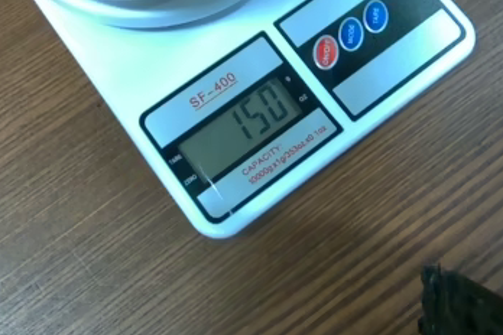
Prompt: Tell me whether the scale near (249,71) is above or below the gripper axis in the wrist view, and how far. I need it in centimetres.
Response: Up: 0.4 centimeters

Prompt: Side offset from my fingertips to the scale near (249,71) in centimetres?
Response: Right: 1.5 centimeters

Prompt: Side offset from my fingertips to the display near (265,110) in centimetres?
Response: Right: 2.2 centimeters

Prompt: 6 centimeters forward along the gripper axis — would that still leave it short of the display near (265,110)?
Response: Yes

Prompt: Forward gap along the gripper's pointing direction between gripper tips and the scale near (249,71) in centimetres?
Response: 12.1 centimeters

